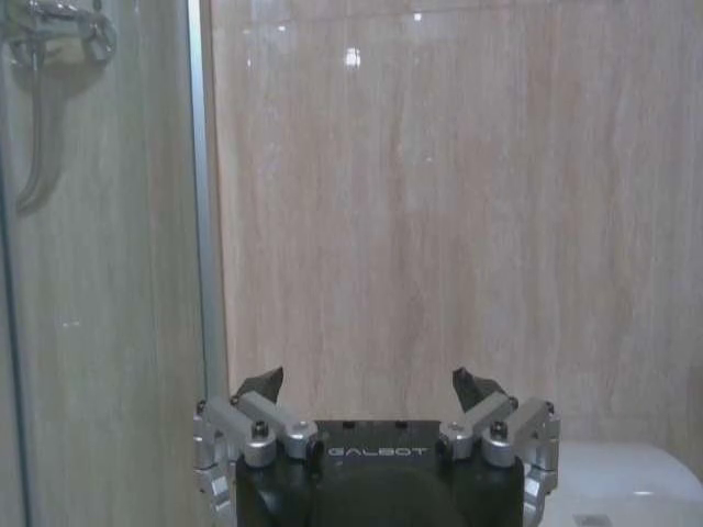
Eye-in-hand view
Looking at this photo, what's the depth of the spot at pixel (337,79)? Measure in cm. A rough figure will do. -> 68 centimetres, roughly.
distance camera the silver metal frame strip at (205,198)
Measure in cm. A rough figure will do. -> I'd estimate 68 centimetres.
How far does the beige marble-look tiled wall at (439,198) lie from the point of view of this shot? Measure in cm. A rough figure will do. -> It's roughly 68 centimetres from the lens.
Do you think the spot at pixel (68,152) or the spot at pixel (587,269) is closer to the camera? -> the spot at pixel (68,152)
